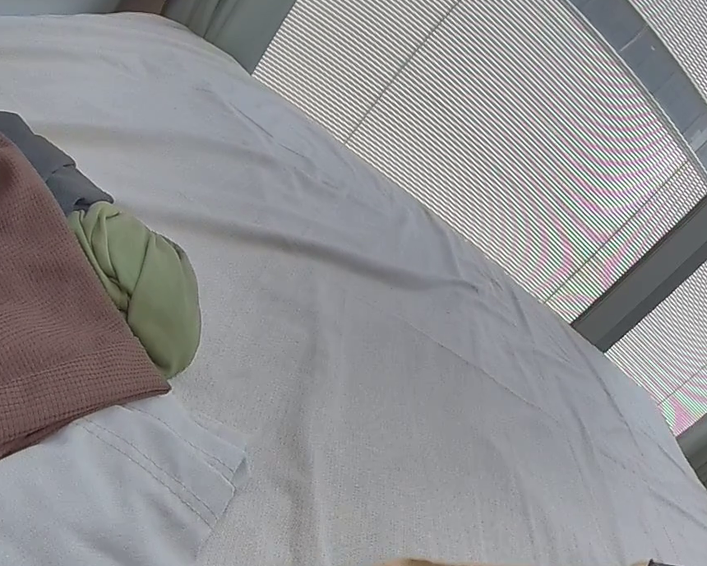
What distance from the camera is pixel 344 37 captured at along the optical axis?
107.6 cm

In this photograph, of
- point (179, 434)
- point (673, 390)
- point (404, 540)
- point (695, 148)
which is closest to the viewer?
point (179, 434)

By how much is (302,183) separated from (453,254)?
1.293 ft

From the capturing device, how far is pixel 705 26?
905 mm

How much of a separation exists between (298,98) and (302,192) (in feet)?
2.093

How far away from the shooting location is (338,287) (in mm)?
478

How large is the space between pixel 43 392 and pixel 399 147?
3.714 feet

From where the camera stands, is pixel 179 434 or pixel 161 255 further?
pixel 161 255

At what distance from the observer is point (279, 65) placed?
110.7 centimetres

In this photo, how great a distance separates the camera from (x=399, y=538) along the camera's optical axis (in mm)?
259

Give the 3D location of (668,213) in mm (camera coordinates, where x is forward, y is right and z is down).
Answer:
(1165, 1011, -270)

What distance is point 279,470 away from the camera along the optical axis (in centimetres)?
25.6

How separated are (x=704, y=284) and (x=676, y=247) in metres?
0.180

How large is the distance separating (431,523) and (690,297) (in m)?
1.425

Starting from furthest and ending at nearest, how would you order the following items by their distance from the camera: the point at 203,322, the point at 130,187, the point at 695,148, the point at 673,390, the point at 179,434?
the point at 673,390, the point at 695,148, the point at 130,187, the point at 203,322, the point at 179,434

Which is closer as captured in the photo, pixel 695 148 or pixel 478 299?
pixel 478 299

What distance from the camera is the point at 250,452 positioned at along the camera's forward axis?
0.256 metres

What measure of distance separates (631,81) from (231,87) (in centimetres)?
104.7

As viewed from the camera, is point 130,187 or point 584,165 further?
point 584,165

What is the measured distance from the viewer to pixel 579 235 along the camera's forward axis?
1.239m

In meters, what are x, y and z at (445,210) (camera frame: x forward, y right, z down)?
(1.251, 0.266, -0.220)

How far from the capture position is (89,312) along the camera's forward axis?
220mm

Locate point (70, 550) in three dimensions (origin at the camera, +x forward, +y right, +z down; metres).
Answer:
(0.131, -0.115, 0.095)
